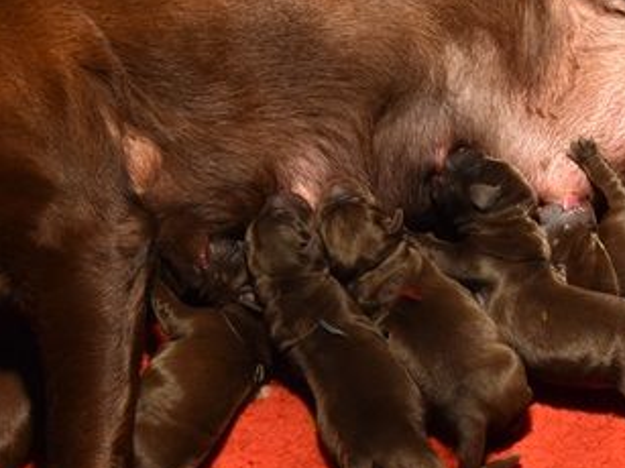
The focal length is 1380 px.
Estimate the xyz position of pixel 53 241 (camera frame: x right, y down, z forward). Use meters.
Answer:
(-0.45, 0.01, 2.38)

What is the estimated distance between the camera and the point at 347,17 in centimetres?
266

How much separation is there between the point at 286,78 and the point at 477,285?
540mm

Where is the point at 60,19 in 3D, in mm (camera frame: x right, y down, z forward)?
(-468, -397, 2556)

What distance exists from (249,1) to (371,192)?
1.45 ft

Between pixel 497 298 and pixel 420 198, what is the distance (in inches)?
12.3

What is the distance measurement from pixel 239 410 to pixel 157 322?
9.7 inches

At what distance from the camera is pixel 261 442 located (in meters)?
2.65

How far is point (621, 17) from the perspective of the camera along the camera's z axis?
283 cm

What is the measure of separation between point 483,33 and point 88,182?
0.84 metres

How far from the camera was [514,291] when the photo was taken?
253 centimetres

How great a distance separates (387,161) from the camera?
2.75 meters

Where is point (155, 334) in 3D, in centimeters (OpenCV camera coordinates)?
(-32, 21, 282)

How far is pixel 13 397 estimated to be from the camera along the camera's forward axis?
101 inches

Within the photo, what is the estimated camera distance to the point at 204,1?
2.63 metres

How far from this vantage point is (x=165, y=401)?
246 cm

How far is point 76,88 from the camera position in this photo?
251cm

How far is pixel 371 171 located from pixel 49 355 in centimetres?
76
